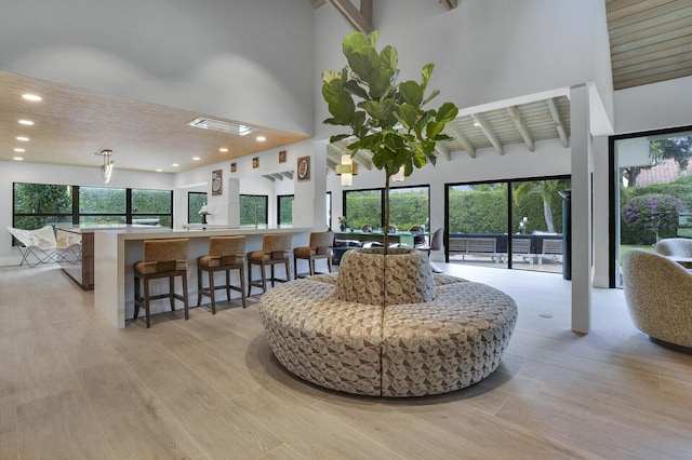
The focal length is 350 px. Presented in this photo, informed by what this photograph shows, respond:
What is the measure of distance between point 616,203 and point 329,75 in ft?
17.6

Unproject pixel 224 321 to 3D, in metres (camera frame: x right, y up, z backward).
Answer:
(-1.33, -1.00, -3.81)

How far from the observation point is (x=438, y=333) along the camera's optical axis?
203 cm

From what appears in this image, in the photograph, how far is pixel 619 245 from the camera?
5.63 metres

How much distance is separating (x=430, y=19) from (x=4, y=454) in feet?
18.3

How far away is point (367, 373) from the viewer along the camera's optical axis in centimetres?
208

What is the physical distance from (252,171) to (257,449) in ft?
21.6

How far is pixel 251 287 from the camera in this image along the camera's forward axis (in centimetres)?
510

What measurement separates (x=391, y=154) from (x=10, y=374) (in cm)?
311

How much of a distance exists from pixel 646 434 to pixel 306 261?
4712mm

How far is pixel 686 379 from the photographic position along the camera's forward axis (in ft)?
7.97

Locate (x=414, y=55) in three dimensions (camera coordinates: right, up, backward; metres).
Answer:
(0.94, 2.40, -4.80)

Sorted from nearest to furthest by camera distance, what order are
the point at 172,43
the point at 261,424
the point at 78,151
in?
1. the point at 261,424
2. the point at 172,43
3. the point at 78,151

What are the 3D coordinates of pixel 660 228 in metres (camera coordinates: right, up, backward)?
(4.66, 0.02, -5.20)

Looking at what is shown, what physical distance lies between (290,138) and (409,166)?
4.12 m

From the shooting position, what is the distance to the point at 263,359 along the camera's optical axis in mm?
2758

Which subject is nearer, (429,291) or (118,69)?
(429,291)

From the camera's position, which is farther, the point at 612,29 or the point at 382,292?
the point at 612,29

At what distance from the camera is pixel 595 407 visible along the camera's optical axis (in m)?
2.04

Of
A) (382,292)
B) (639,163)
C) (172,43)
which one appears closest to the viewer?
(382,292)

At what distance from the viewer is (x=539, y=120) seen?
6.97m

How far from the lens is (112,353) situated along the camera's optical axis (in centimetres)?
288
